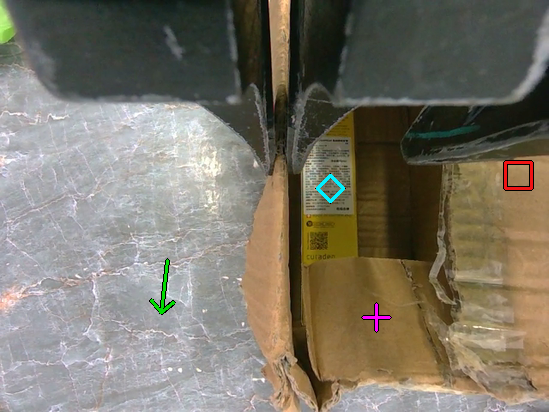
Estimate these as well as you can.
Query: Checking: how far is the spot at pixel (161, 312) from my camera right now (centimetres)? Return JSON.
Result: {"result_cm": 24.7}
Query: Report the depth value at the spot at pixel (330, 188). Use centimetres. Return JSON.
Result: {"result_cm": 22.5}
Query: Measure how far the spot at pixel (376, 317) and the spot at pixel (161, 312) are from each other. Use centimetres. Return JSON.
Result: {"result_cm": 17.0}
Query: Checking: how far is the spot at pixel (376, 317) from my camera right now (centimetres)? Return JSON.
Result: {"result_cm": 13.7}
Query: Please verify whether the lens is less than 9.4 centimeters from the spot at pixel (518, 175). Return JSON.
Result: {"result": false}
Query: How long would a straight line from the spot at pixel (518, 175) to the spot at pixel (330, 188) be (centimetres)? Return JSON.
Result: {"result_cm": 10.9}
